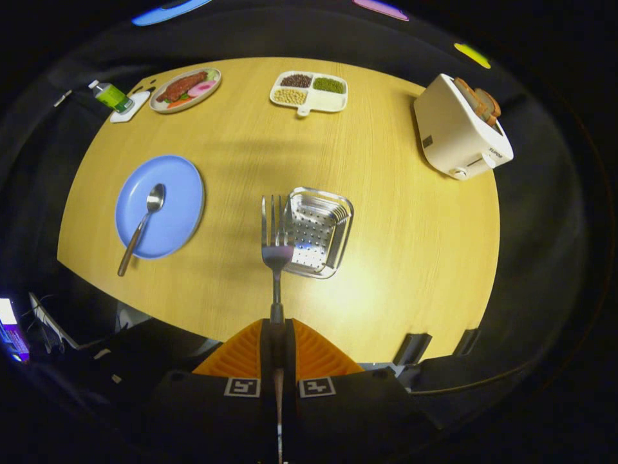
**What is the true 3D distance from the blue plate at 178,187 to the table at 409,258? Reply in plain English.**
Somewhere around 42.7 cm.

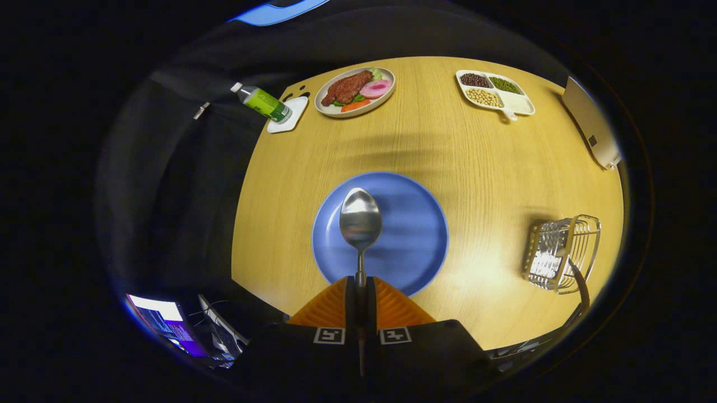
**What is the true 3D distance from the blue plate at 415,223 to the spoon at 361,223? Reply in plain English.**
Somewhere around 13.1 cm.

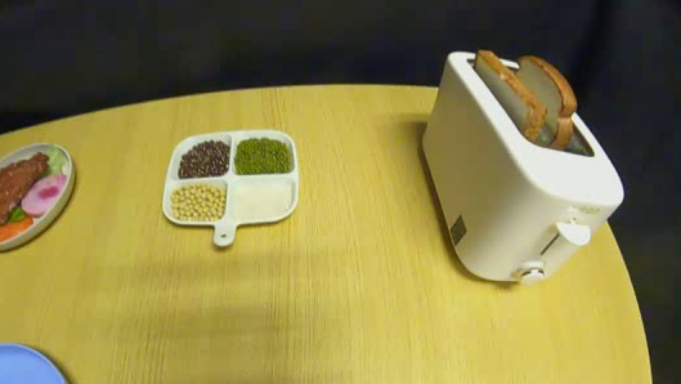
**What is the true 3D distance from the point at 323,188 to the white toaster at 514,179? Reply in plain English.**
Somewhere around 24.8 cm.

